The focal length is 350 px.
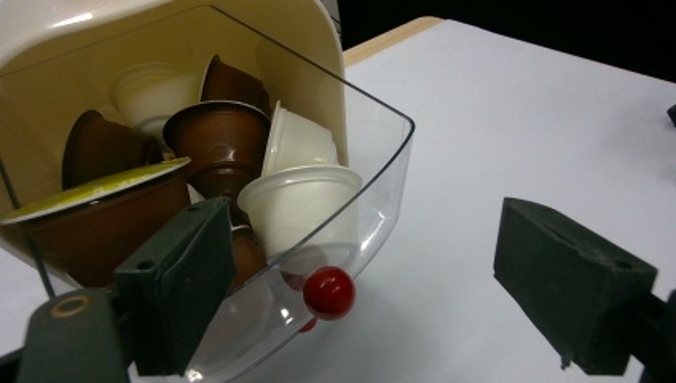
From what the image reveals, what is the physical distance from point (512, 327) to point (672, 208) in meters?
0.185

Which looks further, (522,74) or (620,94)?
(522,74)

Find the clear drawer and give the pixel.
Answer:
(375, 198)

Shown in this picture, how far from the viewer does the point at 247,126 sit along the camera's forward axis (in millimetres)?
165

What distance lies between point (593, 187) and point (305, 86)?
28.4 cm

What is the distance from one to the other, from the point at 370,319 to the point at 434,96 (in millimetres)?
292

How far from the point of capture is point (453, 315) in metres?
0.238

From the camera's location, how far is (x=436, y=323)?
0.235 metres

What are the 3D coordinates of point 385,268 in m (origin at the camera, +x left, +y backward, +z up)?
(-0.036, -0.266, -0.059)

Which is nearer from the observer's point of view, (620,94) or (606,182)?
(606,182)

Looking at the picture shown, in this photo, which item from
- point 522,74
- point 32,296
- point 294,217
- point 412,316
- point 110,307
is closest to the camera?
point 110,307

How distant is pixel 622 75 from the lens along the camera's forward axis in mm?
420

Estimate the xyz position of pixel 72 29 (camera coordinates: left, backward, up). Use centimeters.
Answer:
(6.6, -8.5, 4.0)

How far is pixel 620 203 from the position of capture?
290mm

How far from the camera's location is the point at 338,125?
0.167 metres

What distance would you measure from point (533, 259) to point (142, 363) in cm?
8.6

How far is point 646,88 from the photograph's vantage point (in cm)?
39.7

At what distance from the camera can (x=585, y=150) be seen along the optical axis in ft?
1.107
